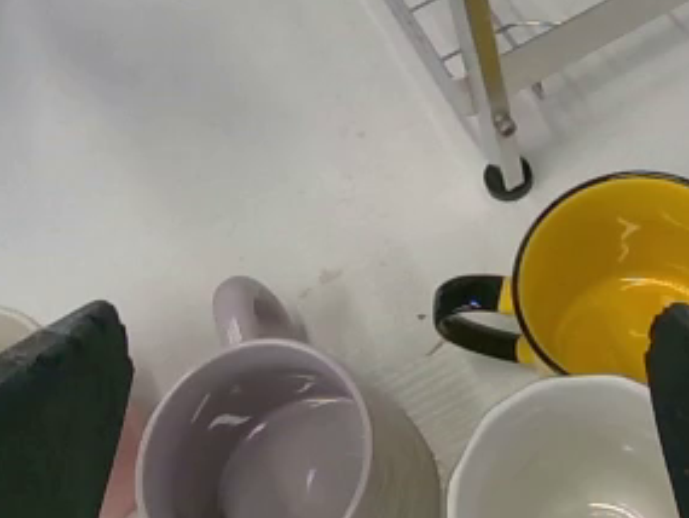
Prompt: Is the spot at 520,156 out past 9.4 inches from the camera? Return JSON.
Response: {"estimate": true}

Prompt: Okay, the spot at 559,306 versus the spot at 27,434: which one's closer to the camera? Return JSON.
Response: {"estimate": "spot at 27,434"}

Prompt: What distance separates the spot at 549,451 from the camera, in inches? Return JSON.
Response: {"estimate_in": 12.6}

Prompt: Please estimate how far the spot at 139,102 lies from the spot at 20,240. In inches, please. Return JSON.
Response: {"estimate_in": 4.0}

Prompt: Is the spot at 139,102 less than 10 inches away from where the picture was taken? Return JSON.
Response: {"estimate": false}

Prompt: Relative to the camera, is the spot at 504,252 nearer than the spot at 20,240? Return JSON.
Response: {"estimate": true}

